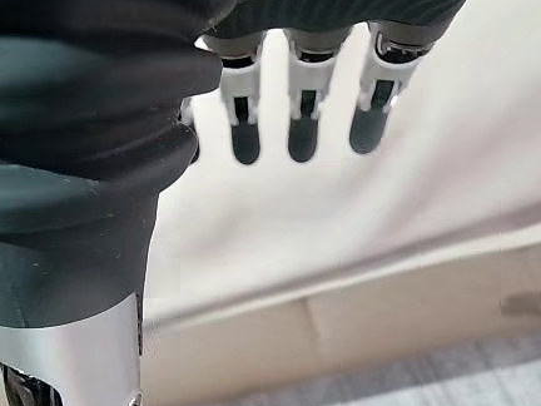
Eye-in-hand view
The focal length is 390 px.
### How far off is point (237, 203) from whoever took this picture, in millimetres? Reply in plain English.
In this image, the depth of point (237, 203) is roughly 307 mm.

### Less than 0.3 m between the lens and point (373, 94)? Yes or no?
yes

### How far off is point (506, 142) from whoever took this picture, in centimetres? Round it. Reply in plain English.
From where the picture was taken, point (506, 142) is about 32 cm away.

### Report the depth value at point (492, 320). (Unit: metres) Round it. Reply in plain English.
From the viewpoint of this photo, point (492, 320) is 0.39 m away.

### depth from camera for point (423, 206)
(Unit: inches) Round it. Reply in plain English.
The camera is separated from point (423, 206) by 13 in.

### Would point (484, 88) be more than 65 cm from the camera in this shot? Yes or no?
no

